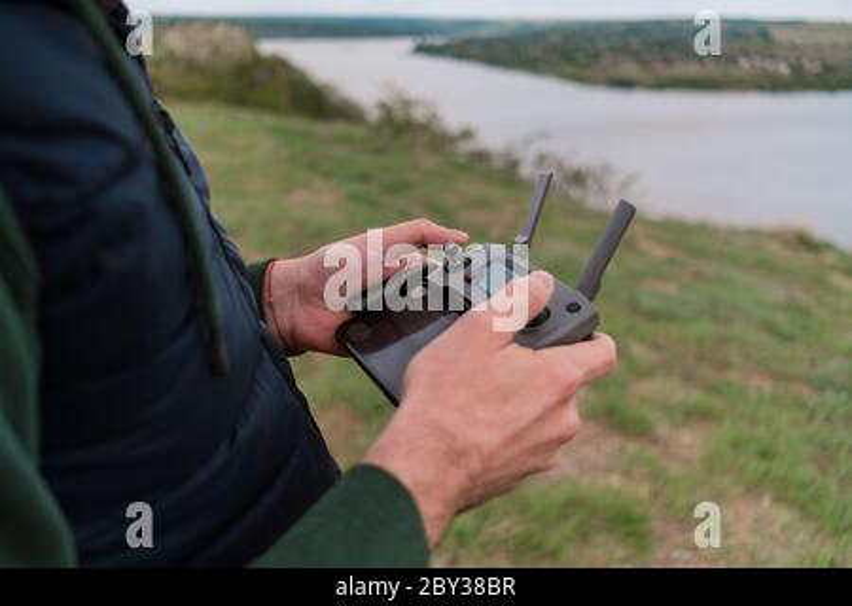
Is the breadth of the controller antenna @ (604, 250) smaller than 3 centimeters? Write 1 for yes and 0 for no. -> 1
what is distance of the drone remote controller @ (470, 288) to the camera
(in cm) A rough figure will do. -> 91 centimeters
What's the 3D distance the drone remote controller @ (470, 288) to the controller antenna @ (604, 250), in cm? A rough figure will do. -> 11 centimeters
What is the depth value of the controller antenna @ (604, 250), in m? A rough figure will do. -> 0.96 meters
